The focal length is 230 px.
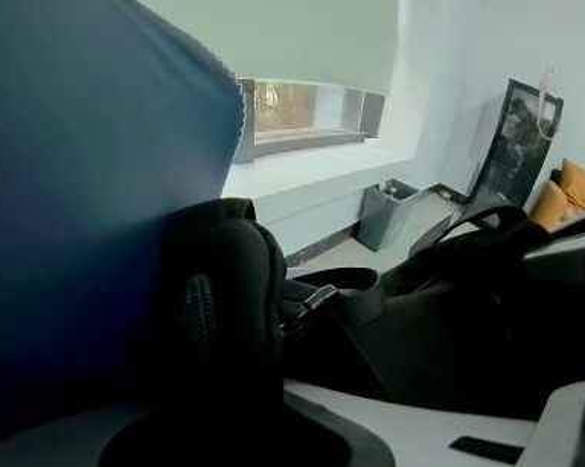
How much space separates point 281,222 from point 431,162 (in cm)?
133.6

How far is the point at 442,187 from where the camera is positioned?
1.912 metres

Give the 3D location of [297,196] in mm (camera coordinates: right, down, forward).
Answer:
(18, -112, 717)

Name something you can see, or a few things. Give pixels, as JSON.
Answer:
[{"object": "bag", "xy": [226, 321]}]

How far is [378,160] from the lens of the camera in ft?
3.496

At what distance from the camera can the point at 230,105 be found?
224 mm

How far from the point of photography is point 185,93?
169 mm

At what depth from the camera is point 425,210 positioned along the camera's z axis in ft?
5.199

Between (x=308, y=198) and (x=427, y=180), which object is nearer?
(x=308, y=198)

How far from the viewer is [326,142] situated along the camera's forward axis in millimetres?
1136

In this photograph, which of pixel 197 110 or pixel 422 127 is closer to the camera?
pixel 197 110

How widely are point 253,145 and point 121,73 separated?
714 mm

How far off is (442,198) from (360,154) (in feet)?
3.869

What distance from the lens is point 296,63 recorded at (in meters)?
0.696

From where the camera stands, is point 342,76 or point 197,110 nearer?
point 197,110

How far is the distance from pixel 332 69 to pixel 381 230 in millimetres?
684

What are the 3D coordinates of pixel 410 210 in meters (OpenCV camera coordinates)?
(0.570, -0.118, 1.112)

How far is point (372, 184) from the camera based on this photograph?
1032mm
